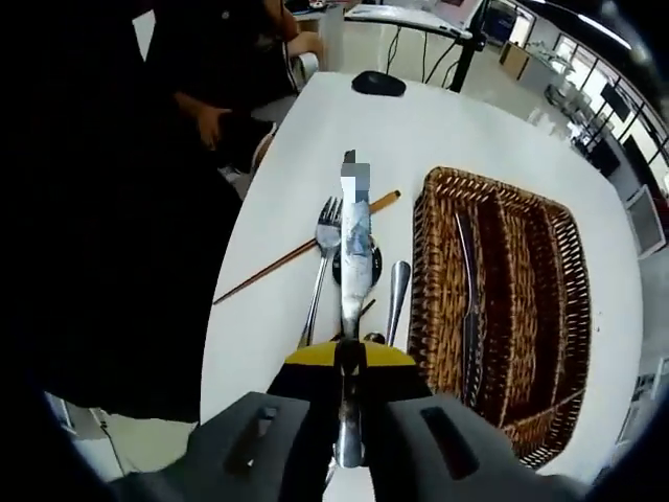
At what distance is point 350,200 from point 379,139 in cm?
19.5

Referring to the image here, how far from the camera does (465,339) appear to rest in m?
0.178

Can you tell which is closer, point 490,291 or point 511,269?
point 511,269

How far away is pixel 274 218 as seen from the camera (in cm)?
23.3

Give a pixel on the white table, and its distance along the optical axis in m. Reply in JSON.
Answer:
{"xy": [314, 115], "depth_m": 0.308}

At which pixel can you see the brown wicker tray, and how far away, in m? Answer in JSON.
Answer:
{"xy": [500, 303], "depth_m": 0.169}

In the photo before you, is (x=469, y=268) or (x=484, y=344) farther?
(x=469, y=268)

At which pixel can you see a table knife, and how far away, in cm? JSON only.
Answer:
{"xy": [353, 251], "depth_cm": 13.3}

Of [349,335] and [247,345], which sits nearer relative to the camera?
[349,335]

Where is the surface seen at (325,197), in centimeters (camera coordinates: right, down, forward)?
(-2.4, -5.3, 24.5)

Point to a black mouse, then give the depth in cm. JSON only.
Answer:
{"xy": [378, 83], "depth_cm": 32.4}

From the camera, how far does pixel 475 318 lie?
18.5 cm

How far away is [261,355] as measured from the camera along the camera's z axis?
17.6cm

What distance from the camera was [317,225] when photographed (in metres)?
0.212

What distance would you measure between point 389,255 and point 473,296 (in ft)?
0.323

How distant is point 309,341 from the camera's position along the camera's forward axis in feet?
0.604

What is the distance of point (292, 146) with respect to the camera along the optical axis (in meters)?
0.278

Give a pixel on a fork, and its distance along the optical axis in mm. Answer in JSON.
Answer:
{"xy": [328, 236], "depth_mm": 209}

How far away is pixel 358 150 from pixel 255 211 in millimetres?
153

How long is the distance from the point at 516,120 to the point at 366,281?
57.3cm

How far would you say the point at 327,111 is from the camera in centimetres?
31.3

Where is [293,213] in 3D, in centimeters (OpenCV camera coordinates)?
(-5.9, -3.3, 23.6)
